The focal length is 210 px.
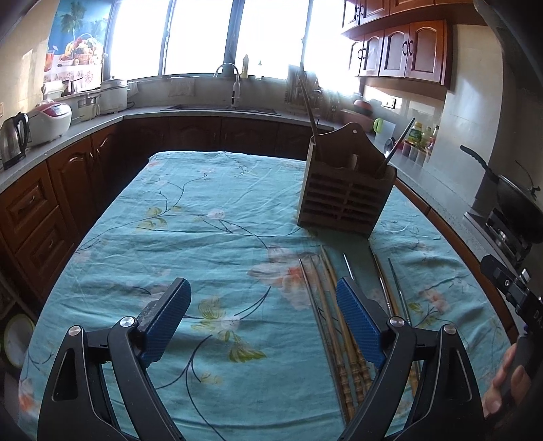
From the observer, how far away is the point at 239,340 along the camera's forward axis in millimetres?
181

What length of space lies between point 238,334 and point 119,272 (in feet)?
0.546

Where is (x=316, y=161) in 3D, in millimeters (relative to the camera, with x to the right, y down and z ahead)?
(81, -91, 293)

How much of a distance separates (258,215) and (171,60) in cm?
201.5

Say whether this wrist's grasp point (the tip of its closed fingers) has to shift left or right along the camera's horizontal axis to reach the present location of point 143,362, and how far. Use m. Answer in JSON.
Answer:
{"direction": "left", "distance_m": 0.042}

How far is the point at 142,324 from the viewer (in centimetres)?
6.6

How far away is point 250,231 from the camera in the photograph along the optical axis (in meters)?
0.323

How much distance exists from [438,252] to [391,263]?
175 mm

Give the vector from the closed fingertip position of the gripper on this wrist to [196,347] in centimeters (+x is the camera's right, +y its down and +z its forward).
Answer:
(-6.1, 8.3, 3.6)

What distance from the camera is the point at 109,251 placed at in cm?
23.8

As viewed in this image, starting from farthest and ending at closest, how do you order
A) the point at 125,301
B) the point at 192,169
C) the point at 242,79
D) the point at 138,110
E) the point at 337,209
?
1. the point at 242,79
2. the point at 138,110
3. the point at 192,169
4. the point at 337,209
5. the point at 125,301

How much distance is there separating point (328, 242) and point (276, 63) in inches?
73.31

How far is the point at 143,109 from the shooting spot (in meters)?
1.266

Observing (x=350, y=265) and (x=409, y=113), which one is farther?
(x=409, y=113)

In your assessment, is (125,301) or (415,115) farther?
(415,115)

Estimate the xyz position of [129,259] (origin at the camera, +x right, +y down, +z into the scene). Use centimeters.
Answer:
(-17.6, 4.9, 23.8)

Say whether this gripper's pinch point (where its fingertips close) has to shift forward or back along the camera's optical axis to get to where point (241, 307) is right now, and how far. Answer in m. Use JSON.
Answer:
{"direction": "forward", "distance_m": 0.082}

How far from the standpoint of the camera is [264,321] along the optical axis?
7.98 inches

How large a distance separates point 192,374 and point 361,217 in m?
0.329

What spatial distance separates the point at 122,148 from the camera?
1.140m

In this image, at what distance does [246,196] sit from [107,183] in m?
1.136

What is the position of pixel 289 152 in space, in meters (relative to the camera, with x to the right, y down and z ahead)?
(0.181, -0.453, 1.299)

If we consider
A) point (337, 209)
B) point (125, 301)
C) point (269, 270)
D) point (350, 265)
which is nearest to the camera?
point (125, 301)

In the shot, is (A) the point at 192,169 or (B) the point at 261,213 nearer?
(B) the point at 261,213

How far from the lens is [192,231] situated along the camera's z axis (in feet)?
0.994

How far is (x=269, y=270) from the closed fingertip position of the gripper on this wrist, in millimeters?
135

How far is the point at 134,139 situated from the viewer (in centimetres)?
114.5
